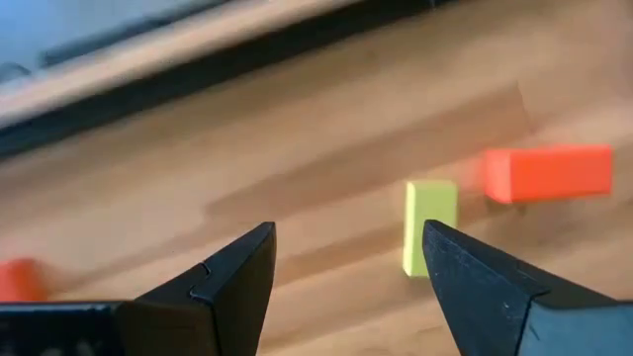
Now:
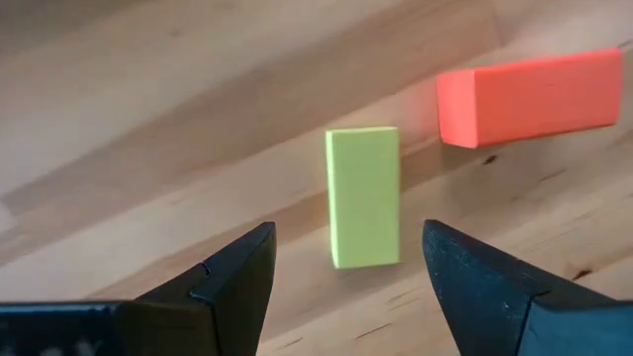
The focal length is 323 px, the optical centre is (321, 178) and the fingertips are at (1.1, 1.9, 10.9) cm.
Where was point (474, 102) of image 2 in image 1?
[509, 173]
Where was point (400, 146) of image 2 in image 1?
[458, 197]
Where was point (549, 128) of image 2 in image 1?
[561, 194]
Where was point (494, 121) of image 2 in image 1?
[523, 184]
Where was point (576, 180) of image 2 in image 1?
[588, 233]
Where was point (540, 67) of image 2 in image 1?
[554, 155]
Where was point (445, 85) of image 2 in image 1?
[490, 160]
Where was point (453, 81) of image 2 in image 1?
[496, 157]
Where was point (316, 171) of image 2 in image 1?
[398, 208]
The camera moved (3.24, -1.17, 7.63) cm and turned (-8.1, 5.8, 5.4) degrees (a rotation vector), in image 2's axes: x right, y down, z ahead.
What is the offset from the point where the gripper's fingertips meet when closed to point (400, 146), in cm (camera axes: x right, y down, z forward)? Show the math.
In image 1: (458, 197)
Lens distortion: small
Corrected for the turn = (458, 197) rotated by (8.1, -5.8, -5.4) degrees = (420, 140)
Disparity in x = 420 − 400 = 20 px
Pixels from centre = 420 − 321 = 99 px
Depth = (focal length × move right − pixels from centre × move ahead) / disparity = (323 × 3.24 − 99 × 7.63) / 20 = (1046.52 − 755.37) / 20 = 291.15 / 20 = 14.6 cm
Right of the camera = (x − centre x) × depth / focal length = (400 − 321) × 14.6 / 323 = 3.6 cm
Down from the camera = (y − centre y) × depth / focal length = (146 − 178) × 14.6 / 323 = -1.4 cm
Offset = (right, down, depth) − fingertips = (3.6, -1.4, 14.6) − (1.1, 1.9, 10.9) = (2.5, -3.3, 3.7) cm
Between the fingers? no
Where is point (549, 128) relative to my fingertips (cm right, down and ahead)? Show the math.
In image 1: (561, 194)
Lens distortion: small
Corrected for the turn = (561, 194) rotated by (8.1, -5.8, -5.4) degrees = (514, 129)
Disparity in x = 514 − 549 = -35 px
Pixels from centre = 514 − 321 = 193 px
Depth = (focal length × move right − pixels from centre × move ahead) / disparity = (323 × 3.24 − 193 × 7.63) / (-35) = (1046.52 − 1472.59) / (-35) = -426.07 / (-35) = 12.2 cm
Right of the camera = (x − centre x) × depth / focal length = (549 − 321) × 12.2 / 323 = 8.6 cm
Down from the camera = (y − centre y) × depth / focal length = (128 − 178) × 12.2 / 323 = -1.9 cm
Offset = (right, down, depth) − fingertips = (8.6, -1.9, 12.2) − (1.1, 1.9, 10.9) = (7.5, -3.8, 1.3) cm
Between the fingers? no
